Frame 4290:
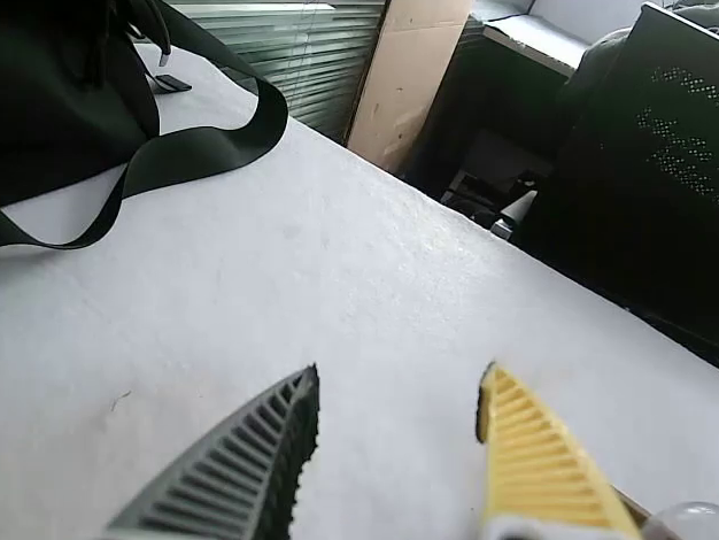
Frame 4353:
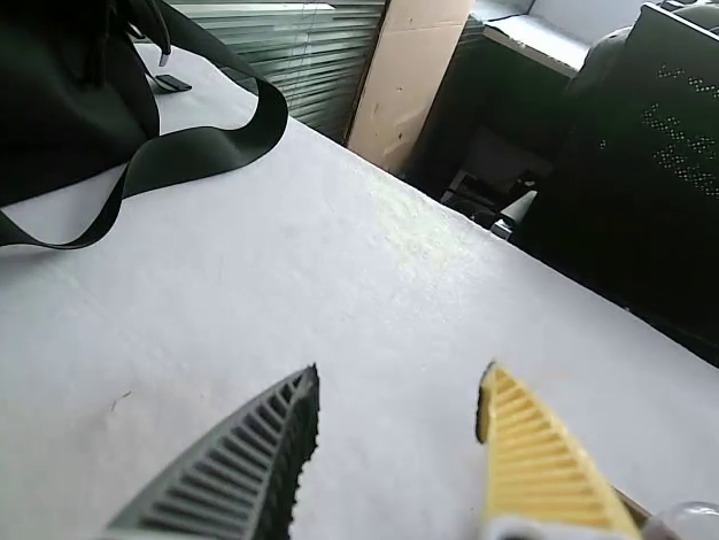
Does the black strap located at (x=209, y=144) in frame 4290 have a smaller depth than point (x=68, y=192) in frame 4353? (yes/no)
No

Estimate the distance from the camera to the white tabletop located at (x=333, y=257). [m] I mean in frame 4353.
0.304m

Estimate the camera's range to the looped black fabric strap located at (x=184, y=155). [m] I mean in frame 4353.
0.303m

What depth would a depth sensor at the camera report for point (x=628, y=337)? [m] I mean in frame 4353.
0.360m

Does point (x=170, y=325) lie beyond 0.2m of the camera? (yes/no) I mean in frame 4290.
Yes

